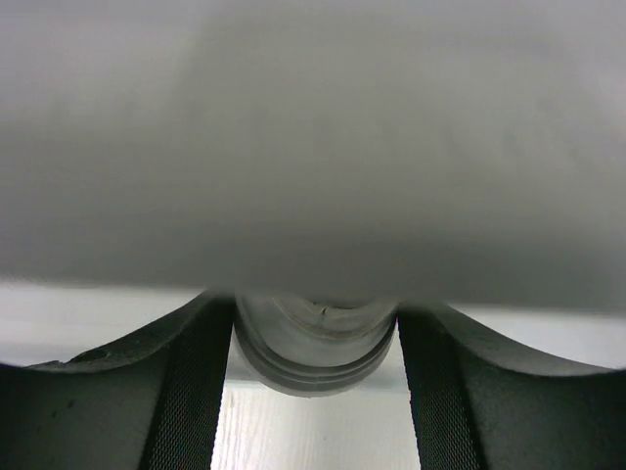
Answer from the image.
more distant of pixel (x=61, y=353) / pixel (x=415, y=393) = pixel (x=61, y=353)
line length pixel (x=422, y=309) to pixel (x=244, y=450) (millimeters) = 237
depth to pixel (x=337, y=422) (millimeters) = 295
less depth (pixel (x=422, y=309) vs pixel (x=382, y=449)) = pixel (x=422, y=309)
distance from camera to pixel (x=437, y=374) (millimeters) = 96
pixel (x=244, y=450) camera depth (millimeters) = 284
